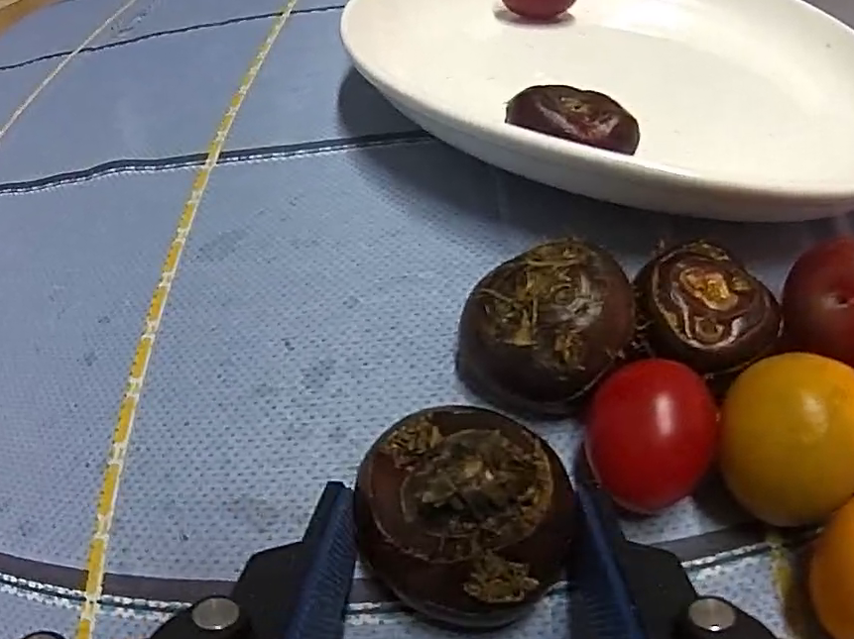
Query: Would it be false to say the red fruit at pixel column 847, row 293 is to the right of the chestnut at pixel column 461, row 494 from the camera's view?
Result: No
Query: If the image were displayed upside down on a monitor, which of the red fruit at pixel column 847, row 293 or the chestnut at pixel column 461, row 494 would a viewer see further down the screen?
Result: The red fruit
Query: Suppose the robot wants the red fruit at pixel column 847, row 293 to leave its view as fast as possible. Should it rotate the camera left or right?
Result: Left
